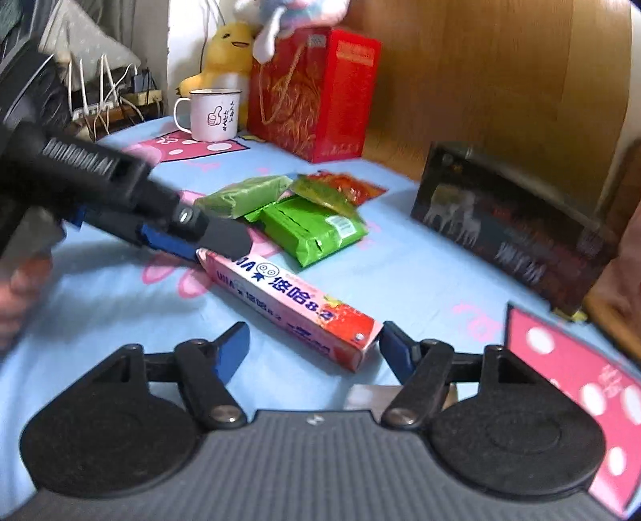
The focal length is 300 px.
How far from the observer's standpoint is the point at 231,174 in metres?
0.352

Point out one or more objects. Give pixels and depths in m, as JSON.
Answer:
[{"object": "pale green packet", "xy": [244, 194], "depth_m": 0.237}, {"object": "small red-green packet", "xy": [341, 188], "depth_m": 0.316}, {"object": "red gift bag", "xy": [313, 88], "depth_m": 0.368}, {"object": "wooden board", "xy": [501, 72], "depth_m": 0.280}, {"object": "white mug", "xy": [212, 114], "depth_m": 0.436}, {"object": "long pink candy box", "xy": [293, 305], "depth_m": 0.158}]

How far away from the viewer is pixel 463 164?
24.9 centimetres

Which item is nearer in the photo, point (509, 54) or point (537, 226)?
point (537, 226)

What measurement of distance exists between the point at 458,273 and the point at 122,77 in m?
0.922

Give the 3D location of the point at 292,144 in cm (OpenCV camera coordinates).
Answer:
(-3.5, -17.8, 44.3)

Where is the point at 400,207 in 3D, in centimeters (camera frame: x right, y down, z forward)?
(10.0, -5.9, 33.4)

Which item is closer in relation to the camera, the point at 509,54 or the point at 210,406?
the point at 210,406

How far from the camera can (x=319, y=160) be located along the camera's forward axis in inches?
16.69

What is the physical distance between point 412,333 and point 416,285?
0.050 m

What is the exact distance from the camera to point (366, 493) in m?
0.036

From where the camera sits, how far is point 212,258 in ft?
0.611

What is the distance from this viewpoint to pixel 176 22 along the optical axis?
0.546m

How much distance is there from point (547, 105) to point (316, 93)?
317mm

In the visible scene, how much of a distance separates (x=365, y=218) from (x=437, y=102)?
0.798 feet

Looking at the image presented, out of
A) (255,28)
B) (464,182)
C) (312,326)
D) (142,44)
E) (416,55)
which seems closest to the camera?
(312,326)

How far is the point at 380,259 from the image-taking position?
24.4 centimetres

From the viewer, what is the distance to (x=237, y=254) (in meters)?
0.145
